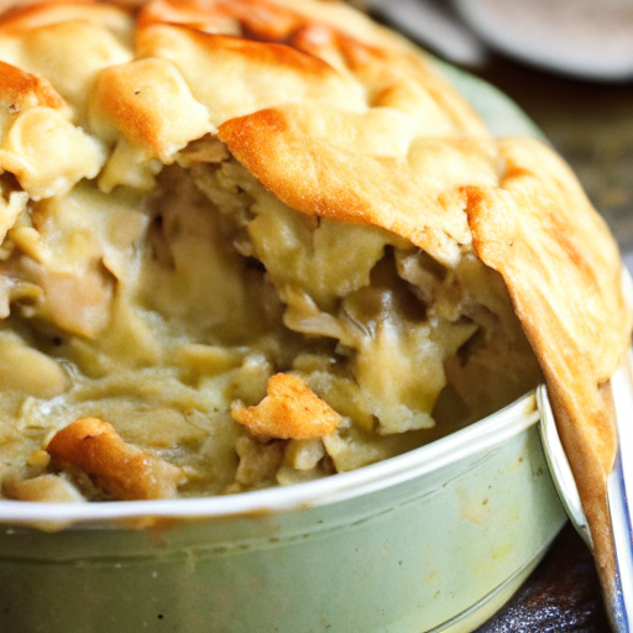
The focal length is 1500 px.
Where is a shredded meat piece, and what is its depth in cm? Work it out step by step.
Pixel: (115, 461)
Edges: (56, 434), (176, 491)
Size in the image = sqrt((176 - 56)**2 + (491 - 434)**2) = 133 px
True size ~ 3.2 cm
Depth = focal length * true size / size in the image = 1500 * 3.2 / 133 = 36.1 cm
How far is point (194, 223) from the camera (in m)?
0.396
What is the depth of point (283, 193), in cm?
36.4
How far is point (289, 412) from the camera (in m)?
0.361
